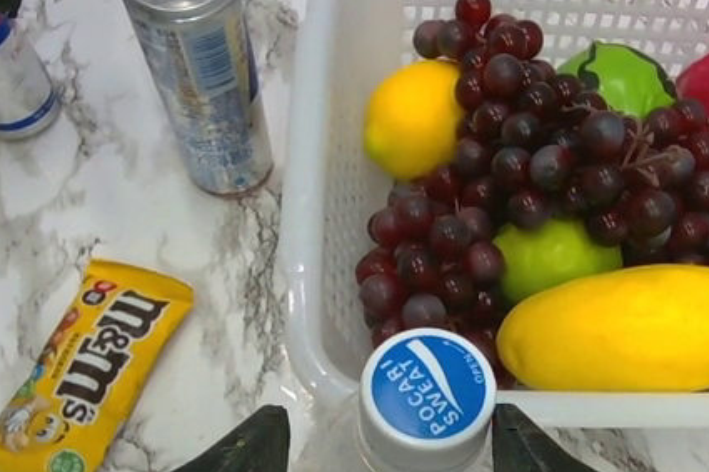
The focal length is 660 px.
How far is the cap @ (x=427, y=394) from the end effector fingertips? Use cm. 1.9 centimeters
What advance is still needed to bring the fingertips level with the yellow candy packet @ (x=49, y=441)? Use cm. 8.2 centimeters
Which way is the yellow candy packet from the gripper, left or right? left
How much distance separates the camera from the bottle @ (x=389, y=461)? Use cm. 13.7 centimeters
